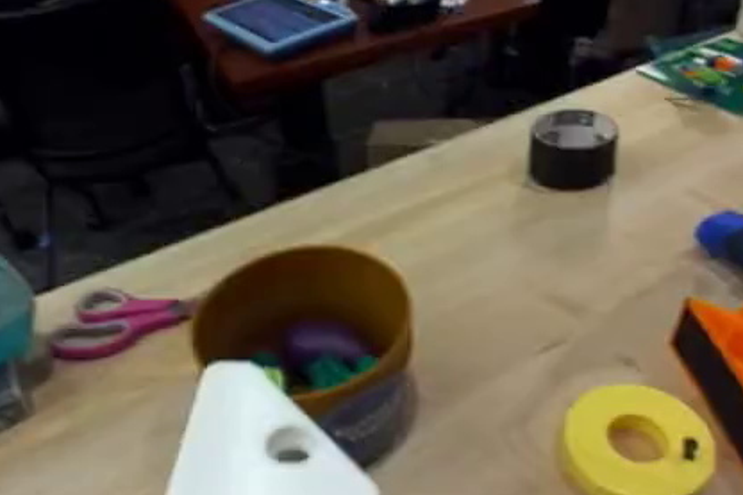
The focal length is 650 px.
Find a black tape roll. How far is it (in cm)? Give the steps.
Location: (576, 133)
Edges: (531, 149), (615, 149)
Size in the image = 615 - 531 = 84 px
Physical size: about 7.8 cm
Depth = focal length * physical size / size in the image = 650 * 7.8 / 84 = 60.4 cm
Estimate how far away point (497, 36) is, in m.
2.856
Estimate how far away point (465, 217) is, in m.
0.630
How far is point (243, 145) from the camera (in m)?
2.629
